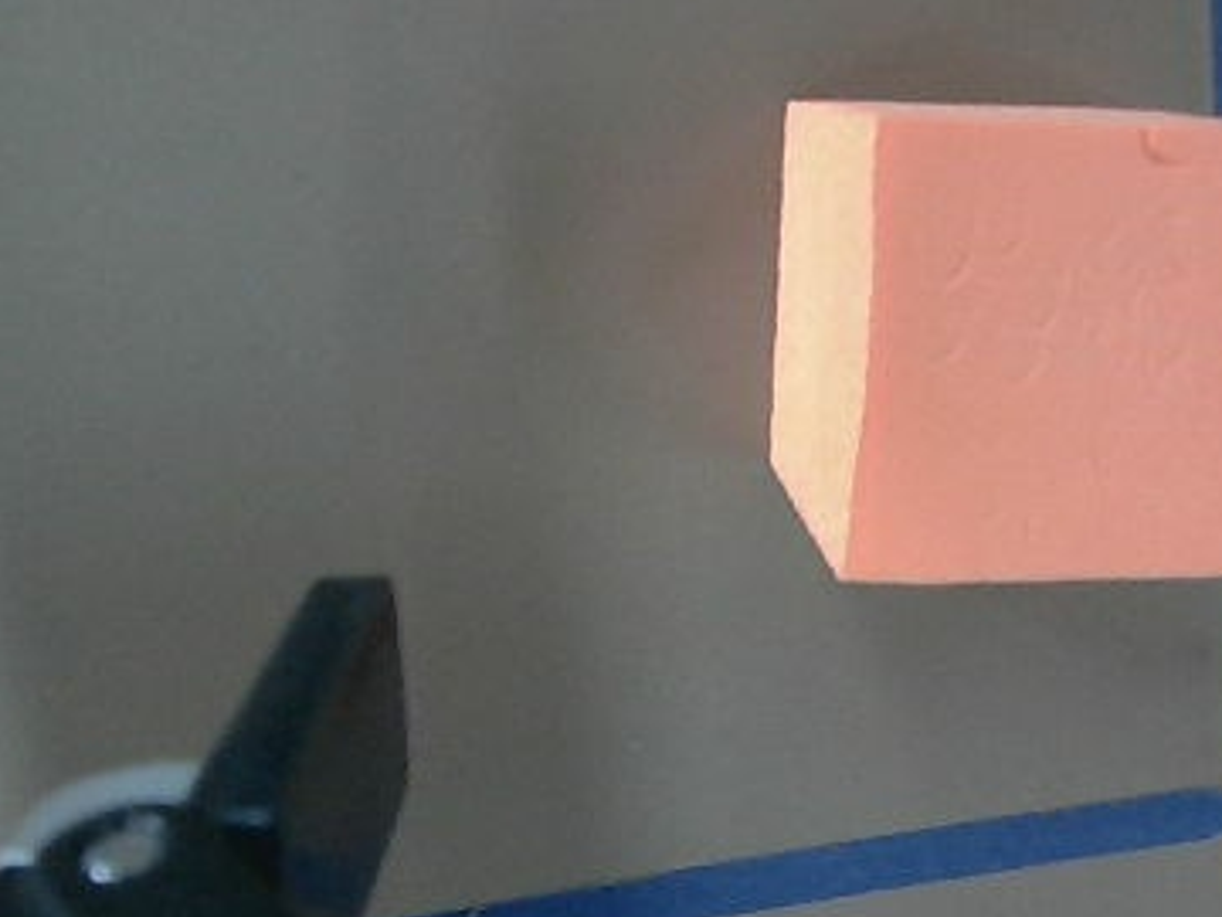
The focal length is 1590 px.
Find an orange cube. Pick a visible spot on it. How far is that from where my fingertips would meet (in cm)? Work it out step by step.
Where the fingertips would meet: at (871, 620), depth ≈ 15.9 cm
Orange cube: at (1043, 300), depth ≈ 20.5 cm
Ahead = object depth − fingertip depth = 20.5 − 15.9 = 4.6 cm
Right of the fingertips ≈ 2.5 cm
Down from the fingertips ≈ -3.0 cm
Straight-line distance = √(ahead² + right² + down²) = √(4.6² + 2.5² + (-3.0)²) = 6.0 cm
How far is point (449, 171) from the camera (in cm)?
25.0
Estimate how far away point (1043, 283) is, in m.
0.205
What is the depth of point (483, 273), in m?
0.253
